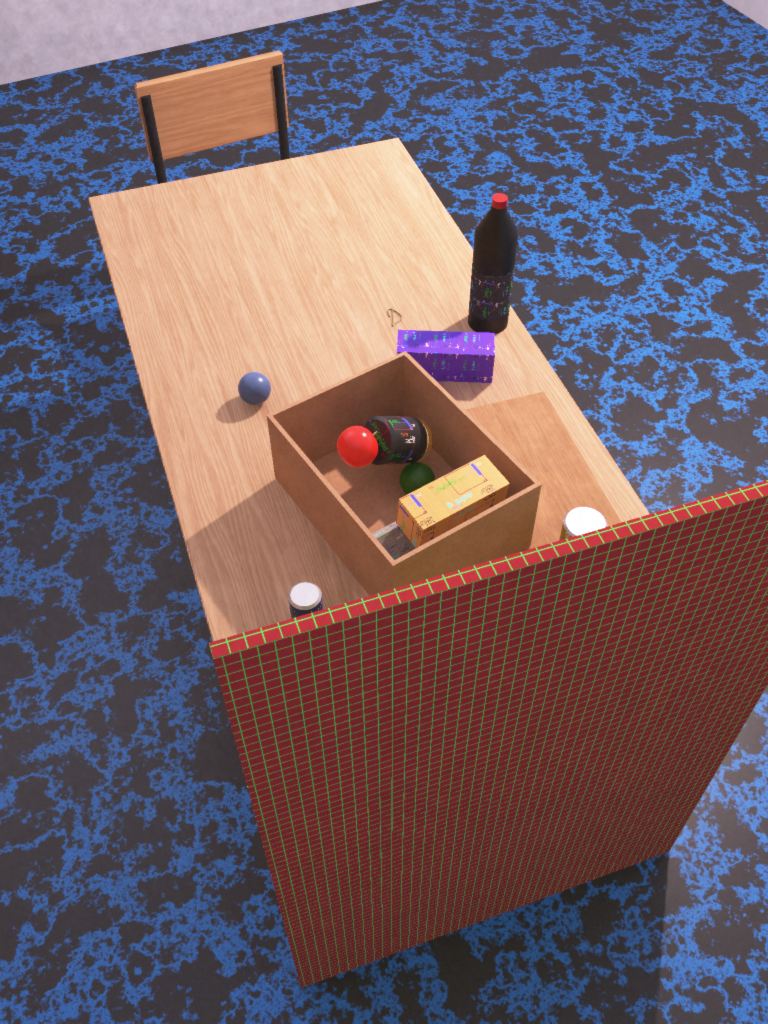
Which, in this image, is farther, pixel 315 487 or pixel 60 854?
pixel 60 854

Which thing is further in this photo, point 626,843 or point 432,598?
point 626,843

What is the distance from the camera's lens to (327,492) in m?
1.672

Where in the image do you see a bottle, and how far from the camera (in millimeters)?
(493, 269), 2027 millimeters

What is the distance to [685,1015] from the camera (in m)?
1.992

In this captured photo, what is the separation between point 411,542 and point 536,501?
224mm

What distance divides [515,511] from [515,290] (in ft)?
6.351

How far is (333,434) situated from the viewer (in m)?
1.902

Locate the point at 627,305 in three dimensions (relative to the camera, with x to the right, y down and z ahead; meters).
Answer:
(0.827, -0.701, 3.383)

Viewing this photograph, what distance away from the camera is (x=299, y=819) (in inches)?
54.98

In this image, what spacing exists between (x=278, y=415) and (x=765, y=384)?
1.958 metres

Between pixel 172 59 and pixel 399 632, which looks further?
pixel 172 59

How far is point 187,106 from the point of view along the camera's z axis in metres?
2.747

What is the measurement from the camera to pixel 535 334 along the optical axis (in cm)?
329.1

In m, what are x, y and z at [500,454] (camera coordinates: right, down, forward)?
(0.201, -0.099, 1.721)

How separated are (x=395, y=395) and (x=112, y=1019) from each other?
53.76 inches

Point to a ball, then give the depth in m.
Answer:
(254, 388), 1.979 m

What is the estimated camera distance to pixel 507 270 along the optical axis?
2.039 m

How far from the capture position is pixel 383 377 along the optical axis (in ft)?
6.152
